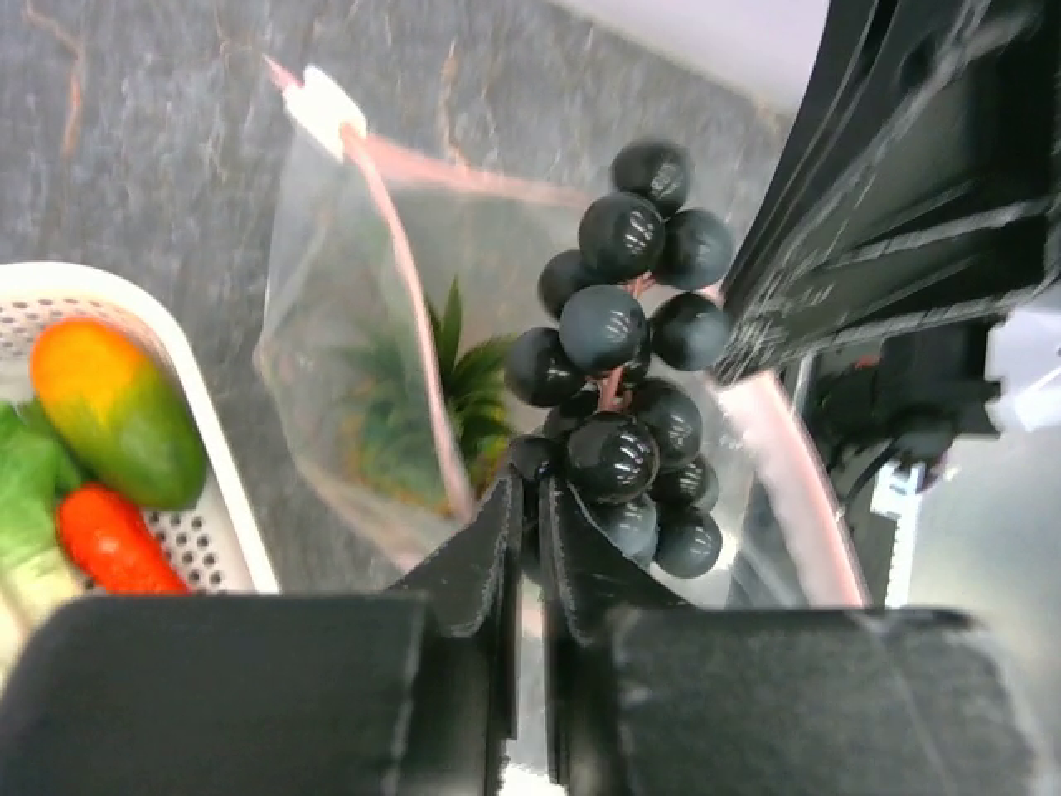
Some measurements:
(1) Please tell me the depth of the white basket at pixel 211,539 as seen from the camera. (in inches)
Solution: From the viewpoint of this photo, the white basket at pixel 211,539 is 15.6 inches away.
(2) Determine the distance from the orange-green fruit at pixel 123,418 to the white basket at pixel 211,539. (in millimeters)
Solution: The straight-line distance between the orange-green fruit at pixel 123,418 and the white basket at pixel 211,539 is 95 millimeters.
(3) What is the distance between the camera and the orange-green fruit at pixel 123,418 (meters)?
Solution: The orange-green fruit at pixel 123,418 sits 0.344 meters from the camera.
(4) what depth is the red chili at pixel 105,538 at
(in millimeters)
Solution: Measured from the camera, the red chili at pixel 105,538 is 350 millimeters away.
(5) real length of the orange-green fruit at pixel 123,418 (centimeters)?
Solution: At full length, the orange-green fruit at pixel 123,418 measures close to 12.0 centimeters.
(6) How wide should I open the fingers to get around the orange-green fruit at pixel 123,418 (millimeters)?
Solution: The orange-green fruit at pixel 123,418 is approximately 61 millimeters in width.
